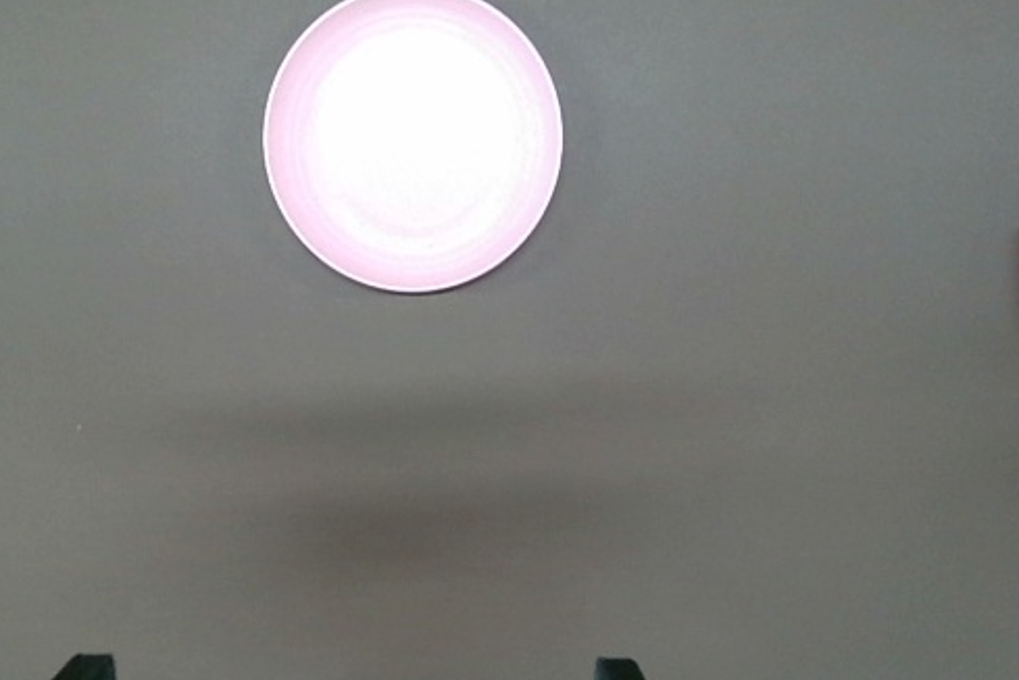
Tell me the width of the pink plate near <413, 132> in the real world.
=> 0.200 m.
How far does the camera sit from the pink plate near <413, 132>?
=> 0.549 m.
